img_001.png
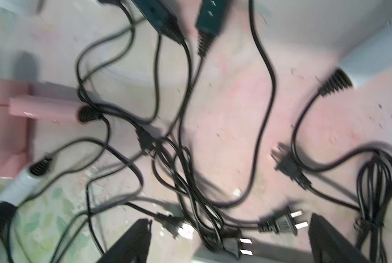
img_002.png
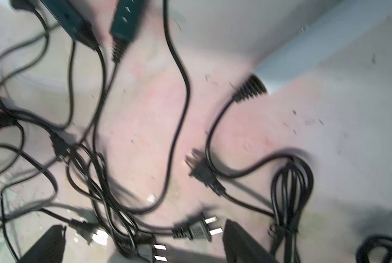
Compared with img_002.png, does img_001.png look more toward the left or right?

left

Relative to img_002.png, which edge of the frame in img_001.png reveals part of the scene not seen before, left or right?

left

